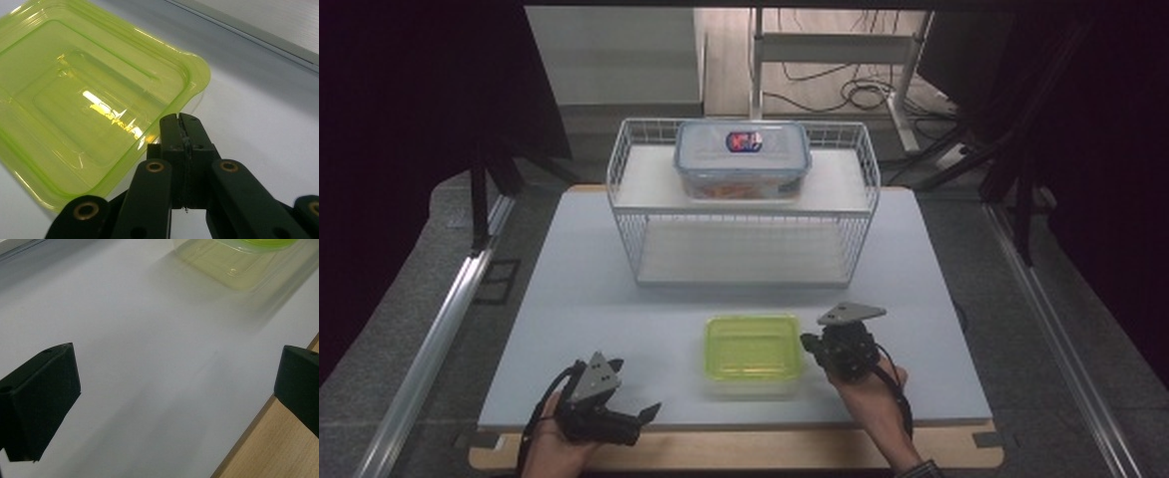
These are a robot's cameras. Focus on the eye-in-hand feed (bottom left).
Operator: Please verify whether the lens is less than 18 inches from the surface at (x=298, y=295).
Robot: Yes.
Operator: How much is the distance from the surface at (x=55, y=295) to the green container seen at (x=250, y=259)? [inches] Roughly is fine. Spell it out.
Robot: Seven inches.
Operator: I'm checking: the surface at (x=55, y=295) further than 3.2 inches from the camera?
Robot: Yes.
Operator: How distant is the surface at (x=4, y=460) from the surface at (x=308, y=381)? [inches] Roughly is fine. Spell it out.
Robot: Five inches.
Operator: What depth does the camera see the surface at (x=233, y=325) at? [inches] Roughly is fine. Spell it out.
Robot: Seven inches.
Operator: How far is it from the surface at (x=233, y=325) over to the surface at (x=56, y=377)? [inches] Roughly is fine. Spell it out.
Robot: Five inches.
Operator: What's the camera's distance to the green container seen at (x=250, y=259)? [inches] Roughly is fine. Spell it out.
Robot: Eight inches.
